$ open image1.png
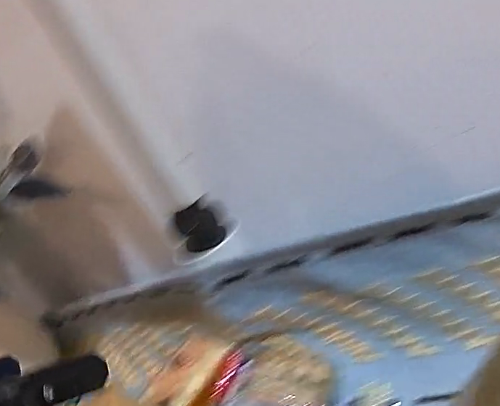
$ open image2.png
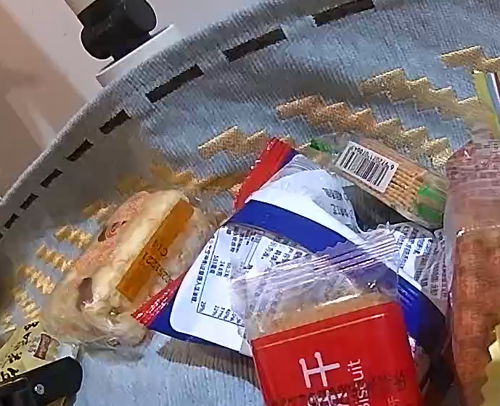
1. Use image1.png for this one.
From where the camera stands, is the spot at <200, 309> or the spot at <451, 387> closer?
The nearer one is the spot at <451, 387>.
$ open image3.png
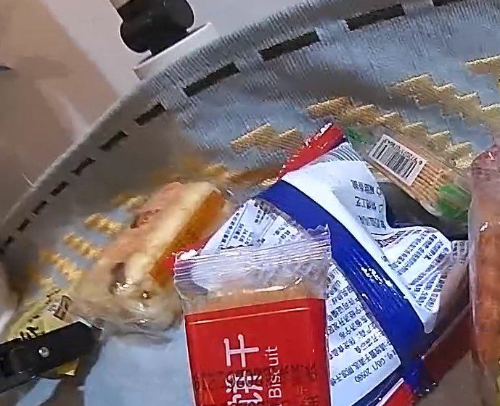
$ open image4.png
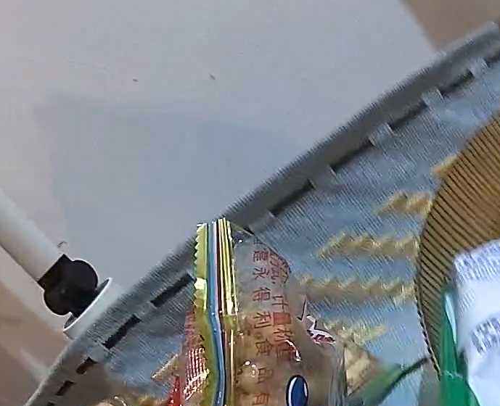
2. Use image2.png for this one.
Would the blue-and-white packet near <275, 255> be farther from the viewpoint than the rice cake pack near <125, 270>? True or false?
false
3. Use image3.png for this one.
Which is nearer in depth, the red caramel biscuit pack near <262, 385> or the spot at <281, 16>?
The red caramel biscuit pack near <262, 385> is closer.
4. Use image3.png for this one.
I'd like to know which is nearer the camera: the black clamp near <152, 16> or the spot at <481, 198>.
That would be the spot at <481, 198>.
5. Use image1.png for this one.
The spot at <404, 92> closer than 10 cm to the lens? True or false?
false
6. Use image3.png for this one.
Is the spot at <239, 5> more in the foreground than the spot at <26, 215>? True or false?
true
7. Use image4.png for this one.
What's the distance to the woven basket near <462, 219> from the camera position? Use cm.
About 15.4 cm.
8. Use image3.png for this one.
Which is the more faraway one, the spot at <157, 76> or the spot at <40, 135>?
The spot at <40, 135> is further.
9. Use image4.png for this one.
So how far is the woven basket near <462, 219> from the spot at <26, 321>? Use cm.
Estimated: 34.3 cm.
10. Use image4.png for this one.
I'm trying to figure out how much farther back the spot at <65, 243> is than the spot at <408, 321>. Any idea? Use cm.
The spot at <65, 243> sits 10.2 cm further back.
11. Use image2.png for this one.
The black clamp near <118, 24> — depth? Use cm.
19.0 cm from the camera.
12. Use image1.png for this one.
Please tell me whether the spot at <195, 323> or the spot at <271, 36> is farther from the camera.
It would be the spot at <195, 323>.
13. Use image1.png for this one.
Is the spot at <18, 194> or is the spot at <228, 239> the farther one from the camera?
The spot at <18, 194>, by depth.
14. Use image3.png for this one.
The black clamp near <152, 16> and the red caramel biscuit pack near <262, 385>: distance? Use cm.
approx 17.6 cm
